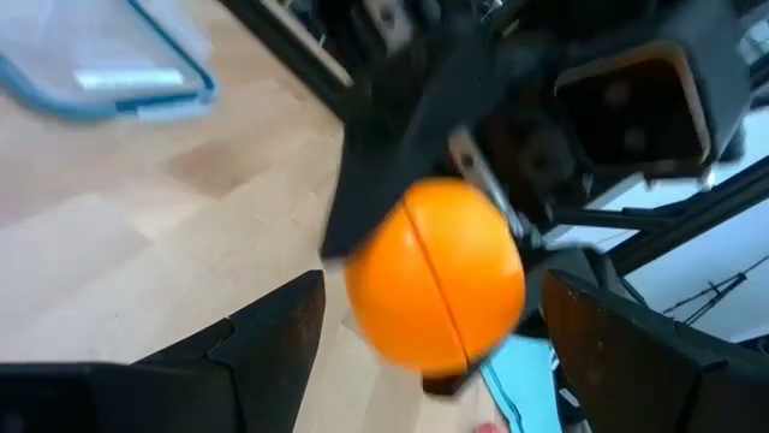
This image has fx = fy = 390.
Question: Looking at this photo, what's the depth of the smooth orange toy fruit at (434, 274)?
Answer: Somewhere near 0.102 meters.

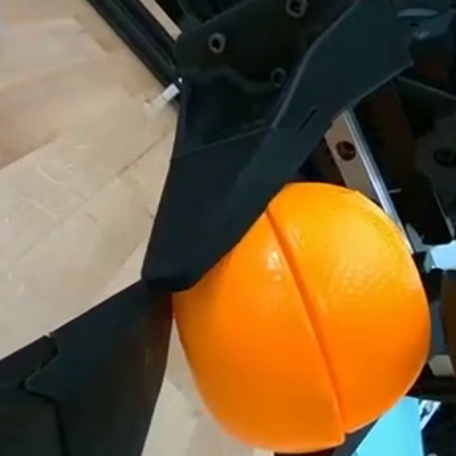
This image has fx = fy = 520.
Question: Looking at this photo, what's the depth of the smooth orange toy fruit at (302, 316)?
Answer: Somewhere near 0.092 meters.

